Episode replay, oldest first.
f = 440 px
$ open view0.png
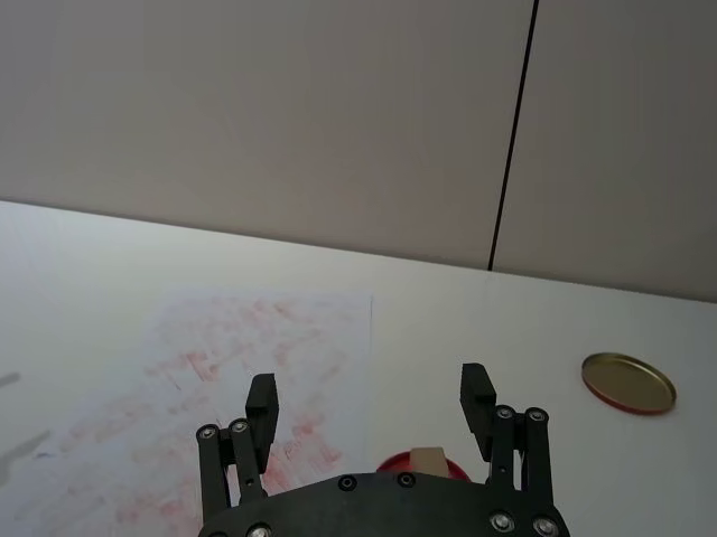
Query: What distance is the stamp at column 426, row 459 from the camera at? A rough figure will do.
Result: 0.24 meters
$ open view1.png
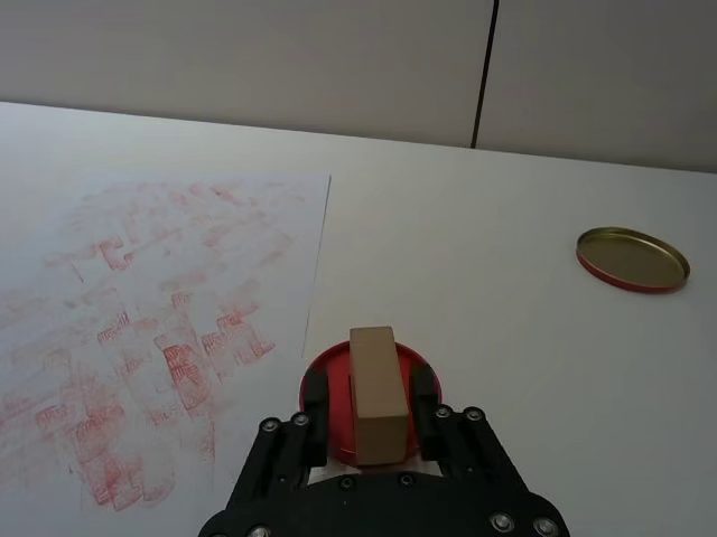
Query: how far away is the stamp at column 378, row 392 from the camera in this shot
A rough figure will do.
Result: 0.16 meters
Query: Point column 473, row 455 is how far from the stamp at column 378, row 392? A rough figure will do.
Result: 0.04 meters
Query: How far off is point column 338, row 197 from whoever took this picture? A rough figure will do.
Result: 0.35 meters
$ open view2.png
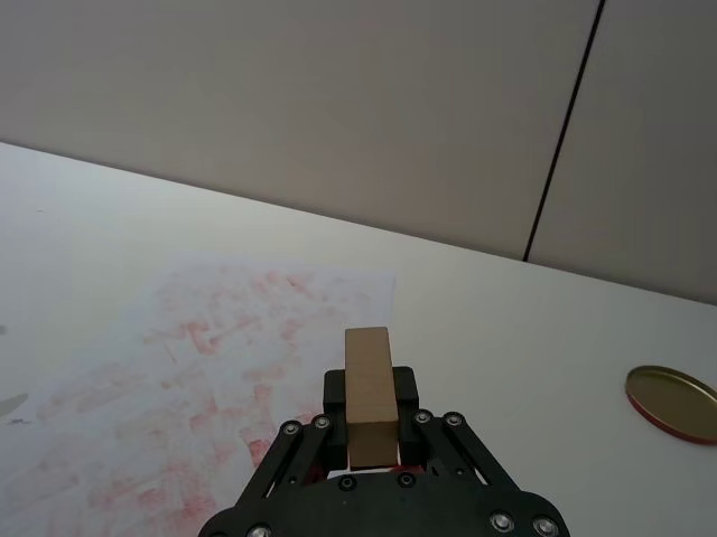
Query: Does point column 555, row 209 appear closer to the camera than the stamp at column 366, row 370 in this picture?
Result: no
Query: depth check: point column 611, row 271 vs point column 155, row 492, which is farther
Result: point column 611, row 271
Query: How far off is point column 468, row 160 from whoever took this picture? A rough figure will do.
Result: 0.45 meters
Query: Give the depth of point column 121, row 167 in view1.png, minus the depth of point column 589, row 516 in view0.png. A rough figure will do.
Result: 0.14 meters
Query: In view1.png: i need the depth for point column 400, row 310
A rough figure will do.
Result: 0.25 meters
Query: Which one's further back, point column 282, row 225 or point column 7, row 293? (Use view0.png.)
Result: point column 282, row 225
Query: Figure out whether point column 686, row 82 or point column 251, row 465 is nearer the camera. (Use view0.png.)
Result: point column 251, row 465
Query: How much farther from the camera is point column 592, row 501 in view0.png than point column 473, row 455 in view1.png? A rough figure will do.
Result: 0.13 meters
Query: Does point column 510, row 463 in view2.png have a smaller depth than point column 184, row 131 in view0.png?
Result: yes
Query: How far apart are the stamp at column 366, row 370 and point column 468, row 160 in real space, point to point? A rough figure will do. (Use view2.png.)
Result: 0.35 meters
